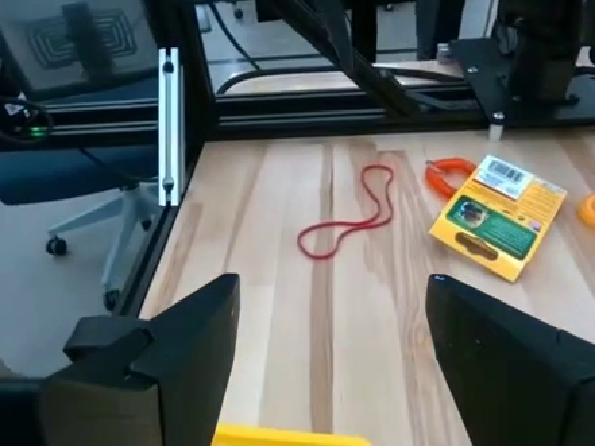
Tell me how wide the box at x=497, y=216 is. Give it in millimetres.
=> 71 millimetres.
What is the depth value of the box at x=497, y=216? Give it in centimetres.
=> 33.9 centimetres.
